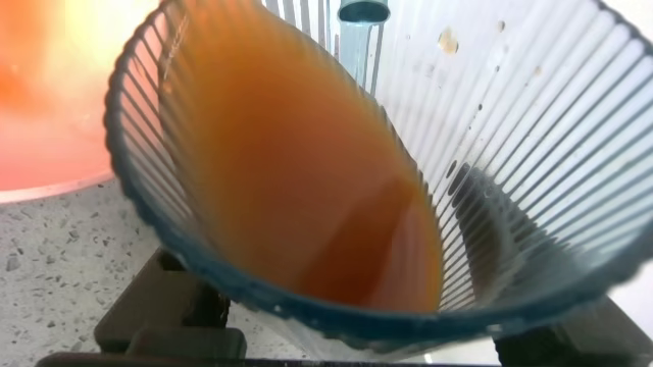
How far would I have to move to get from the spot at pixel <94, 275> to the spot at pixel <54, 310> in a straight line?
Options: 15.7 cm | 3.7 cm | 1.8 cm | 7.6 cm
1.8 cm
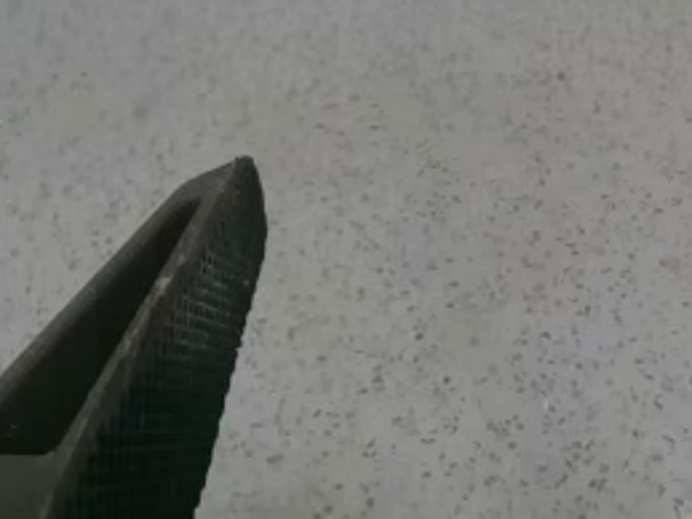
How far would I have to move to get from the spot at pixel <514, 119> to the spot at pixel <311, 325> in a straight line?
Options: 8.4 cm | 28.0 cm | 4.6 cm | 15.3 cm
15.3 cm
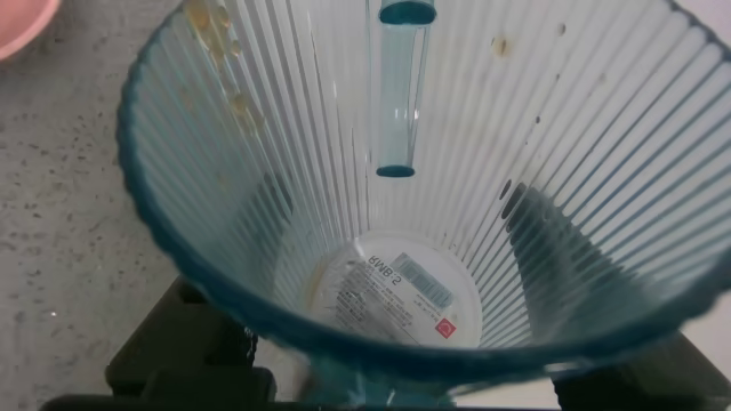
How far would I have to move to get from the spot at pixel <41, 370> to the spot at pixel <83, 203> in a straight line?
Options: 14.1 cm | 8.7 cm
8.7 cm
